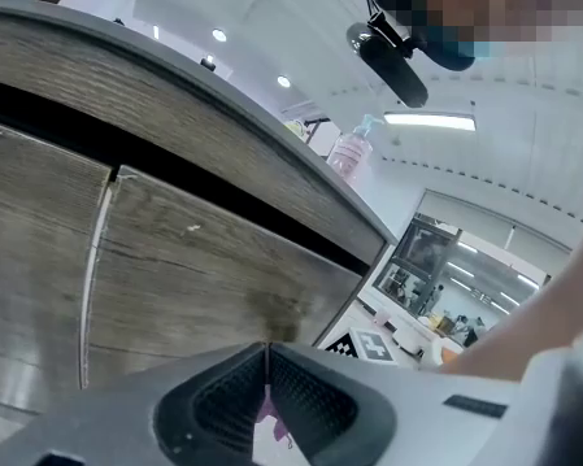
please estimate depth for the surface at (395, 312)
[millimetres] 3071 mm
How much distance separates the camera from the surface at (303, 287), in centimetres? 26 cm
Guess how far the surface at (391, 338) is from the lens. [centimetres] 260 cm
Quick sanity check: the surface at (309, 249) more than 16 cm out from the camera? yes
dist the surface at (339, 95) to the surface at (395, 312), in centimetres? 366 cm
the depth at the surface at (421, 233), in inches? 138 in
